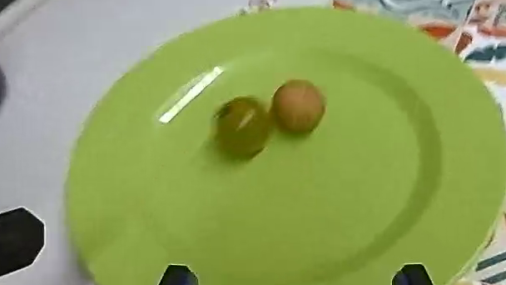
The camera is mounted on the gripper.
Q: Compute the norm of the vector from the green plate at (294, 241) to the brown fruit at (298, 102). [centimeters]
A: 7.3
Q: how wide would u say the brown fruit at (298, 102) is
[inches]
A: 1.1
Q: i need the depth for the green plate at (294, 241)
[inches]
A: 8.9
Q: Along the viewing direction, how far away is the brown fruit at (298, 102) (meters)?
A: 0.262
